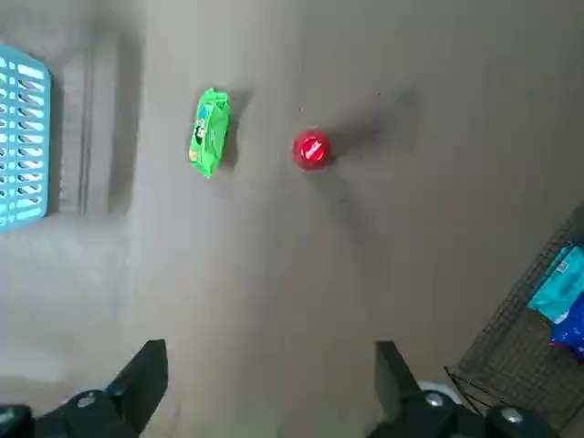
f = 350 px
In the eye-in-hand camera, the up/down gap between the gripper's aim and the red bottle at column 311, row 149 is 10.4cm up.
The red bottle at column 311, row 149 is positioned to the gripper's right.
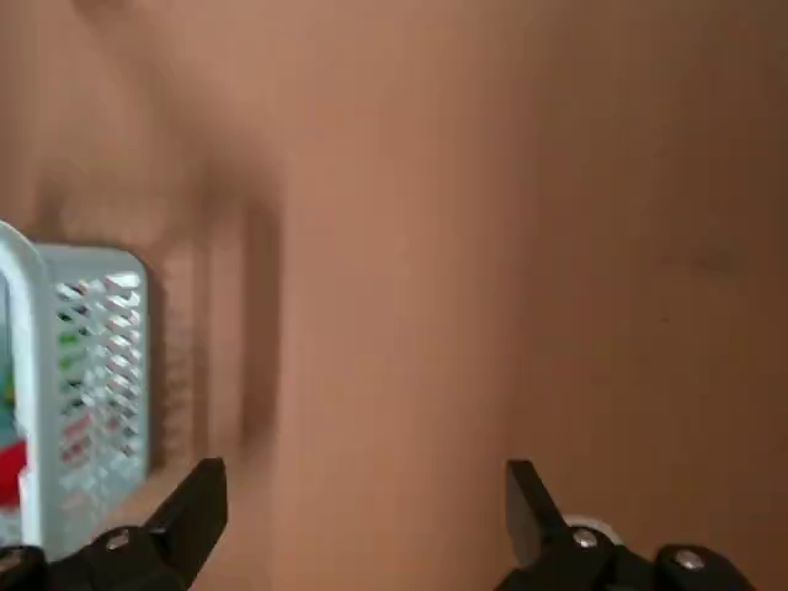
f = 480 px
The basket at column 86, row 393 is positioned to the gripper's left.
